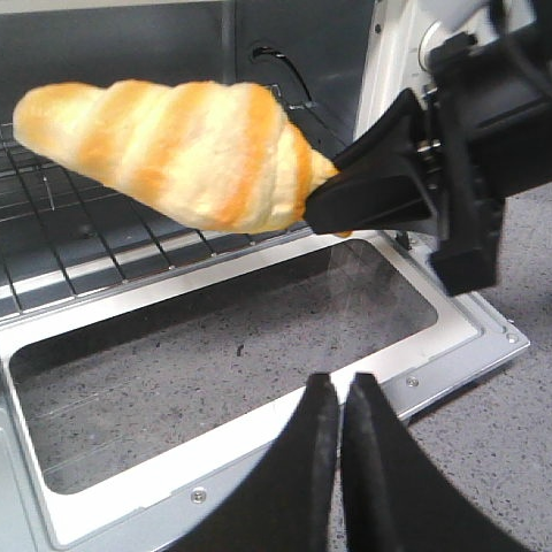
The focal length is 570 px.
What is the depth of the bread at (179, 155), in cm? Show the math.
Physical span ≈ 11.5 cm
Edge pixels: (42, 154), (325, 158)
Apparent span = √((325 - 42)² + (158 - 154)²) = 283 px
Depth = focal length · physical span / apparent span = 570 · 11.5 / 283 = 23.2 cm
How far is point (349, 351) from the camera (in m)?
0.357
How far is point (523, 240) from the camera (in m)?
0.476
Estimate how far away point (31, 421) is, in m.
0.301
